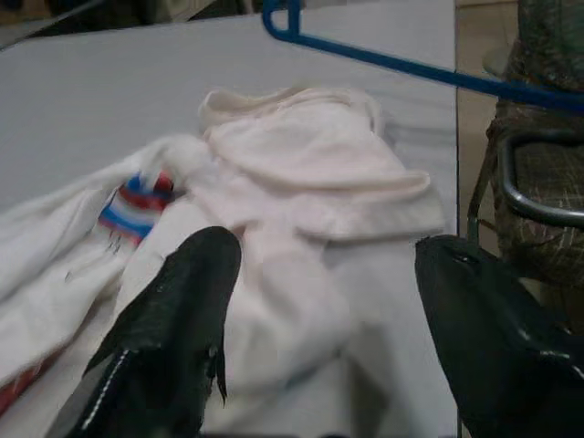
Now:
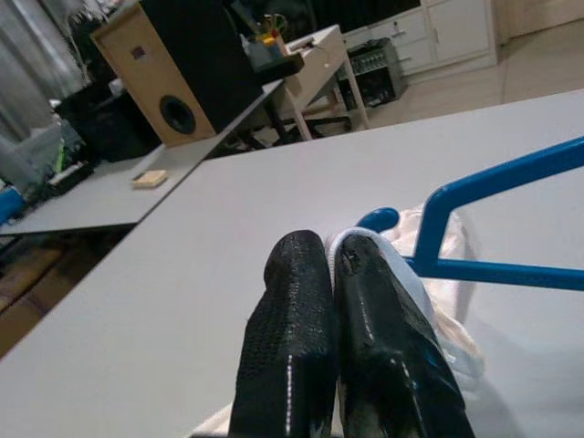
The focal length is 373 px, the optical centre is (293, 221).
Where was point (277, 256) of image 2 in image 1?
on the gripper
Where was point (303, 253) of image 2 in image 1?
on the gripper
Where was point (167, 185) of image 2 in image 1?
out of view
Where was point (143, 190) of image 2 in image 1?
out of view
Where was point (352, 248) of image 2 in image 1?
on the gripper
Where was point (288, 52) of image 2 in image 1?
out of view
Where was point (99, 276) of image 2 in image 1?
out of view
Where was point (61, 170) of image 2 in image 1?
out of view
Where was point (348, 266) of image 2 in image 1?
on the gripper
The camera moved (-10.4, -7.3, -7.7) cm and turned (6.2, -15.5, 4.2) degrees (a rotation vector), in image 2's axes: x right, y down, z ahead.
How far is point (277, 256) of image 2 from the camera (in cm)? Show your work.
Match in image 1: it moves with the camera, so can't triangulate
Depth: about 8.6 cm
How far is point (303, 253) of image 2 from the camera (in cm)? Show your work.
Match in image 1: it moves with the camera, so can't triangulate
Depth: about 8.3 cm
